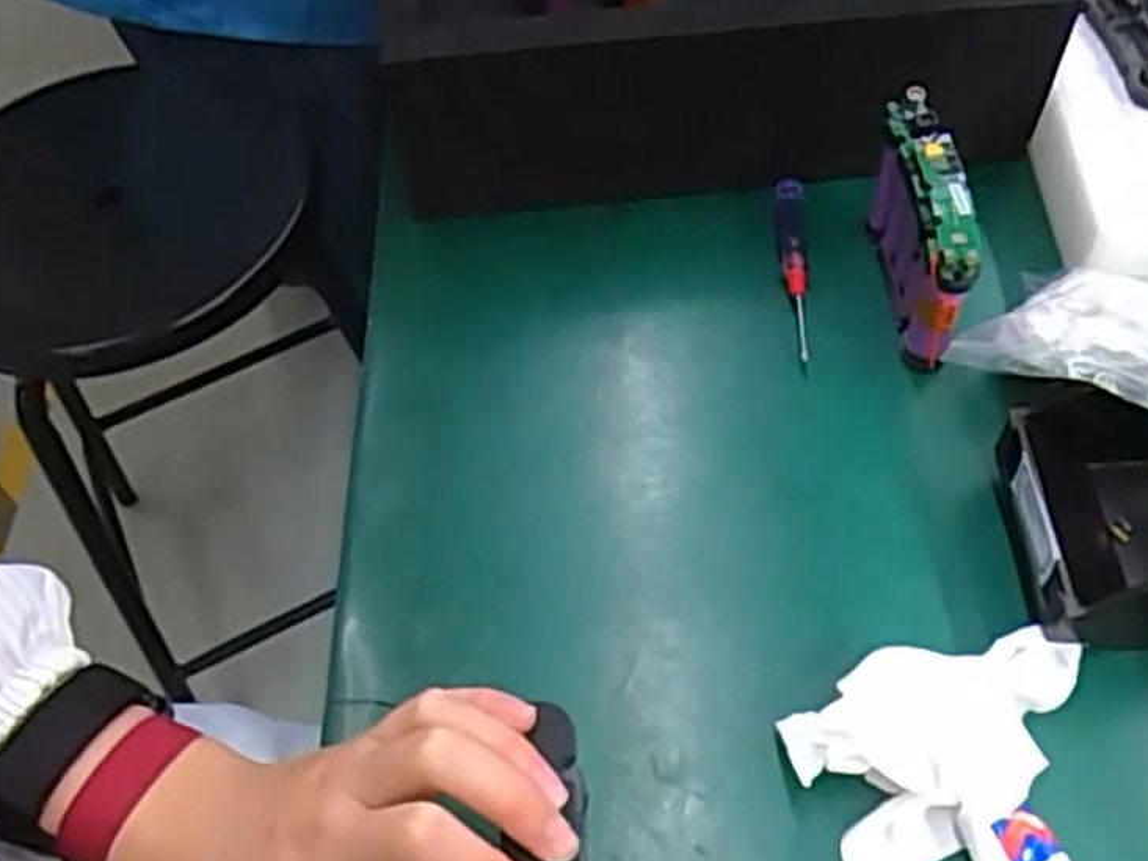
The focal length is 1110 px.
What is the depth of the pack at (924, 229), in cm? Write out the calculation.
Endpoints: (888, 101), (951, 336)
Physical size ≈ 12.5 cm
Size in the image = √((951 − 888)² + (336 − 101)²) = 243 px
Distance from the camera = focal length × physical size ÷ size in the image = 1110 × 12.5 ÷ 243 = 57.1 cm
